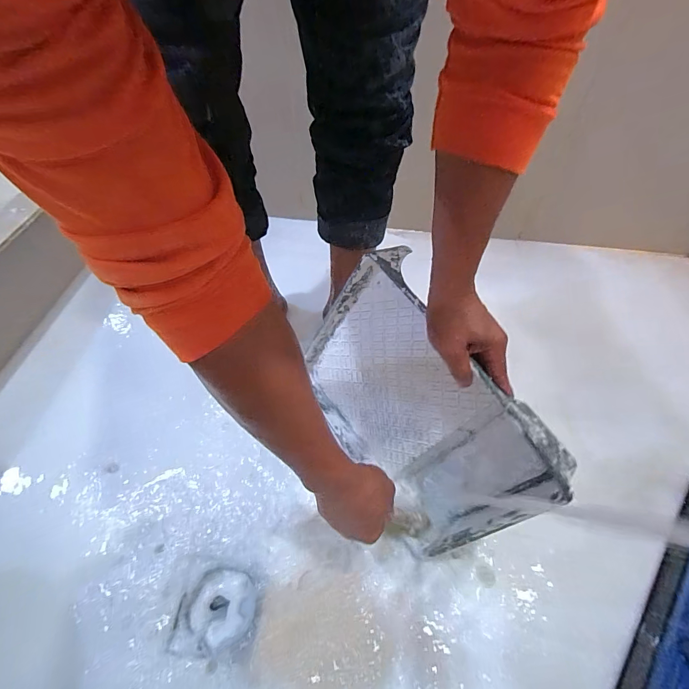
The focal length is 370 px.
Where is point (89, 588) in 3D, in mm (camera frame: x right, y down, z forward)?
(-362, 347, 520)

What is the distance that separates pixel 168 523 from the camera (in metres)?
0.572

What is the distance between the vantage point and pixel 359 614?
51.1cm

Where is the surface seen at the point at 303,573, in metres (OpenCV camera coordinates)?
(-0.060, 0.336, 0.538)

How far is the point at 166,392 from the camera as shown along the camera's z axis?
2.401 feet

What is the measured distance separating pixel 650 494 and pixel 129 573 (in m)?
0.817

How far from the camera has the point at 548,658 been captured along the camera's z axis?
18.93 inches

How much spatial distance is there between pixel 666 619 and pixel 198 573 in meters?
0.651

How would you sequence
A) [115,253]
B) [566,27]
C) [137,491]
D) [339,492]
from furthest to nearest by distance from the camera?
[137,491]
[339,492]
[566,27]
[115,253]

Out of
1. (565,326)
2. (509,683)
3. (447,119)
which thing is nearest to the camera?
(447,119)

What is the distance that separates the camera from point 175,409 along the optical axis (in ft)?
2.325

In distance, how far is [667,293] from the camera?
87.0 cm

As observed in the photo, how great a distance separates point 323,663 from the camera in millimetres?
479

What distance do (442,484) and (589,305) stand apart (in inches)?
23.37

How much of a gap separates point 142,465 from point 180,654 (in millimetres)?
282

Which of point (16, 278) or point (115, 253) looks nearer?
point (115, 253)

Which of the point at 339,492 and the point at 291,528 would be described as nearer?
the point at 339,492

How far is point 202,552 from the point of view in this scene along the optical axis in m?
0.554

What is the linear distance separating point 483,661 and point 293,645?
25.1 cm

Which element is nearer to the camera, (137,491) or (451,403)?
(451,403)

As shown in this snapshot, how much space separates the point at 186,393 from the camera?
2.396 feet

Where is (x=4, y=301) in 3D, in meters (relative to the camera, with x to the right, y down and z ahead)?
(-0.715, -0.091, 0.770)

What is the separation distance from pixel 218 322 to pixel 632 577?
0.673 meters
